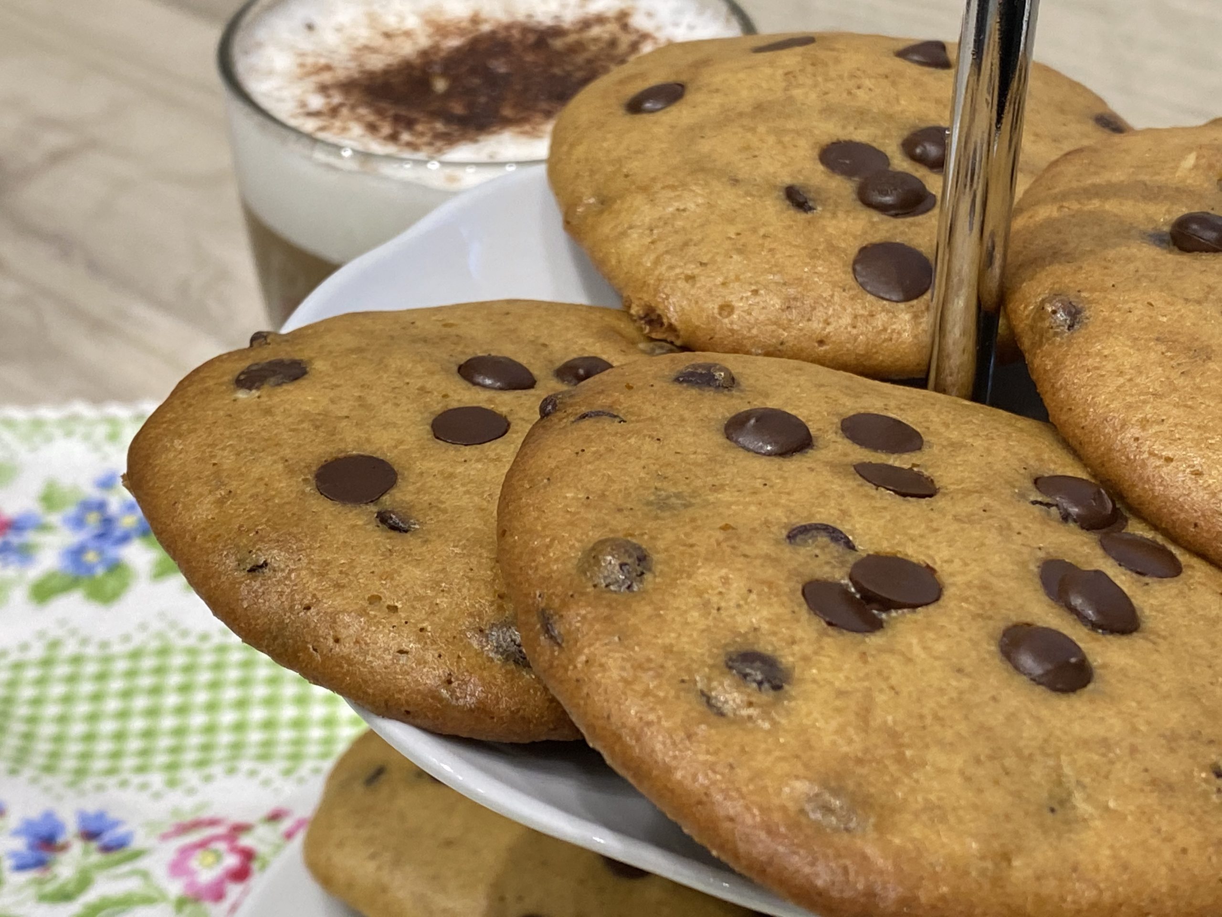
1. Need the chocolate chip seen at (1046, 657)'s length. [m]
0.011 m
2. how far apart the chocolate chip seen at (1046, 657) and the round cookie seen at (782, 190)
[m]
0.085 m
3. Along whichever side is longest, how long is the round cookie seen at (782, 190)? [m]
0.079 m
